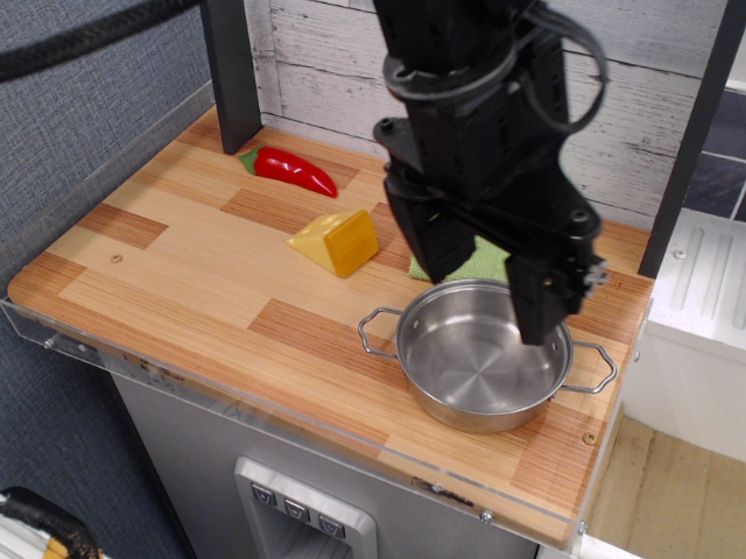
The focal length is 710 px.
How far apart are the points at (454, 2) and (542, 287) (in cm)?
9.4
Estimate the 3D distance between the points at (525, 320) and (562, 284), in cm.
2.4
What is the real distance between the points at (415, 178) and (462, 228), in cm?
3.8
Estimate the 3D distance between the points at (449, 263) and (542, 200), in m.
0.083
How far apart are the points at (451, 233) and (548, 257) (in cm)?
7.2
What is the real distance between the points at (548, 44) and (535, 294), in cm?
7.8
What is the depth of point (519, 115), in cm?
22.2
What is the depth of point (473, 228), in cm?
25.9
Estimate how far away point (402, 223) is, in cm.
28.2
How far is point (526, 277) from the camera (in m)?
0.230
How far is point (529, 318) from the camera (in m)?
0.249
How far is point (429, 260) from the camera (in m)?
0.292
